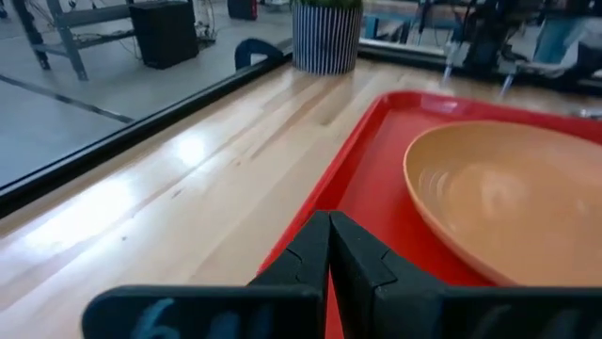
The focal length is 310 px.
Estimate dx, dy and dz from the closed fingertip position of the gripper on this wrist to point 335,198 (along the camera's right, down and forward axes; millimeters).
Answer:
(19, 4, 166)

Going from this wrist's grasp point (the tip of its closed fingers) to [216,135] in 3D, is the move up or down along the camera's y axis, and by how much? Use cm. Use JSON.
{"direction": "up", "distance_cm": 6.7}

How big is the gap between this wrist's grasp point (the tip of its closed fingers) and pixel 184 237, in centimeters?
17.6

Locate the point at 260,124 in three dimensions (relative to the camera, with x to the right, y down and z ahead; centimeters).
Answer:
(-5.8, -6.4, 41.3)

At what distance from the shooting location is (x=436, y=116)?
1.418 ft

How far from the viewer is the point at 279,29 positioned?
4488mm

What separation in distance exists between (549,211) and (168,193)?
0.350 metres

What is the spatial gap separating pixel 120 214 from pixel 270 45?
17.74 inches

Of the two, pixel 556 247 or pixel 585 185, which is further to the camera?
pixel 585 185

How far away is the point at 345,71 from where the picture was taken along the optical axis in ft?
1.937

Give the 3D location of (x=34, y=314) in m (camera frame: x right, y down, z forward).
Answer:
(-0.169, 0.089, 0.190)

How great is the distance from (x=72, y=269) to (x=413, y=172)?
0.926 ft

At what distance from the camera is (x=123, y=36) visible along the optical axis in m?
3.262

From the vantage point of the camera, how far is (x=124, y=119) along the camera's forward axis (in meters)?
2.258

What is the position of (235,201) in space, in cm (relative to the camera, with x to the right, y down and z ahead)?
(-6.3, 2.7, 28.4)

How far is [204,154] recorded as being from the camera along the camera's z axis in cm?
34.9

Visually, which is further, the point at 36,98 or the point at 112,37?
the point at 112,37

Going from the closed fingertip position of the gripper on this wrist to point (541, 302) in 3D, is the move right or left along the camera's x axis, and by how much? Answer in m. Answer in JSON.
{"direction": "right", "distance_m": 0.018}

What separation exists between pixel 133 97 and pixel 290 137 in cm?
266.1

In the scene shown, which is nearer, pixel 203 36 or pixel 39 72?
pixel 39 72

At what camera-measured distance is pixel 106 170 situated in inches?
12.46

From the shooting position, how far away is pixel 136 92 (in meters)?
2.651

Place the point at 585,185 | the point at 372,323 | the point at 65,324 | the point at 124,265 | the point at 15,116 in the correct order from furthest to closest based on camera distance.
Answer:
1. the point at 15,116
2. the point at 585,185
3. the point at 124,265
4. the point at 65,324
5. the point at 372,323

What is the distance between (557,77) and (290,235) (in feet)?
1.928

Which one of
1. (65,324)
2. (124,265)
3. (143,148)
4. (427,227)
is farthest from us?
(143,148)

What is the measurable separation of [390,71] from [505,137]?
32.5 cm

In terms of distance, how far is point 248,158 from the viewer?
0.345 m
